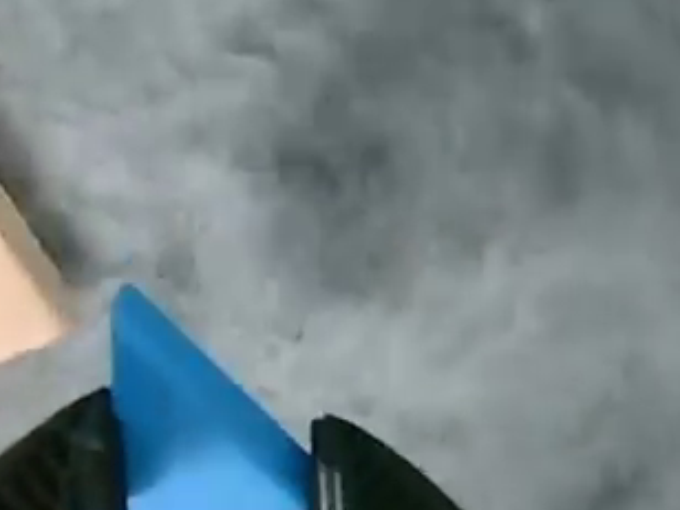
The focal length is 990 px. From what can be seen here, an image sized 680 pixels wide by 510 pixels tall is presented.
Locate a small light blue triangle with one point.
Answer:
[175, 402]

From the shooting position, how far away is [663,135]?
0.138 meters

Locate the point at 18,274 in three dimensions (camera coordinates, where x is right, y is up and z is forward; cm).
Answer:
(-4.6, -0.3, 13.8)

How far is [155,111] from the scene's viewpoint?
0.135 m

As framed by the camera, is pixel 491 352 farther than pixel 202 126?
Yes

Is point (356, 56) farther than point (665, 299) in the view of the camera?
No

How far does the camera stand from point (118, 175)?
0.140 m

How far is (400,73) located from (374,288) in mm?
34

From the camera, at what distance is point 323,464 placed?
0.403ft

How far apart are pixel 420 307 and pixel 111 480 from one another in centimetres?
5.8

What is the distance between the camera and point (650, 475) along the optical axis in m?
0.170

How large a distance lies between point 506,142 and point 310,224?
0.030 meters

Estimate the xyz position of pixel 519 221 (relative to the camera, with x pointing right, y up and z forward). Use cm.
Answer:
(2.6, 0.5, 14.5)

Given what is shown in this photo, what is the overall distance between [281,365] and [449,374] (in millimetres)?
27

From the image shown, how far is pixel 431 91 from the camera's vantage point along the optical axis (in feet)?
0.441

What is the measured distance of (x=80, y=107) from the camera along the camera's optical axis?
134mm

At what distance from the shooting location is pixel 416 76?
0.437 ft
